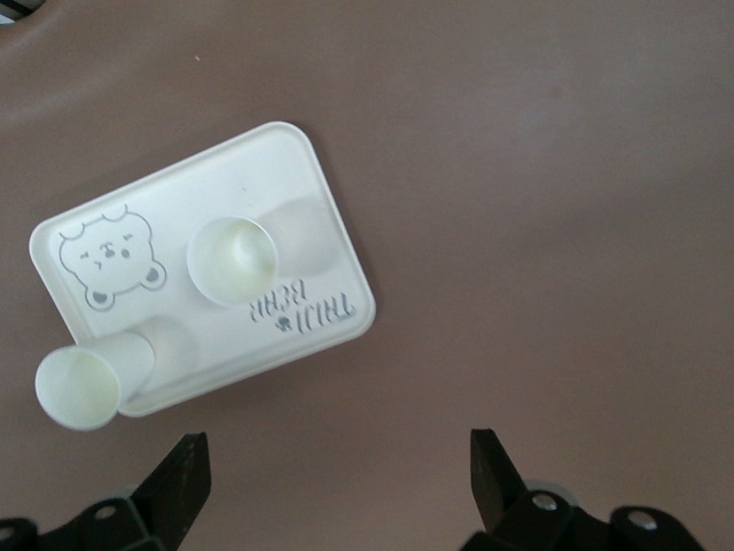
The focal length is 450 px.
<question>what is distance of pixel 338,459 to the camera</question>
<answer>48.6 cm</answer>
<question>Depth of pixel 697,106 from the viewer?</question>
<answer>40.4 cm</answer>
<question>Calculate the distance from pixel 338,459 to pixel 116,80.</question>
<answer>44.6 cm</answer>
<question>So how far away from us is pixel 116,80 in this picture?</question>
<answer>42.2 cm</answer>
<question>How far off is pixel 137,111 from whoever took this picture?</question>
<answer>42.6 cm</answer>
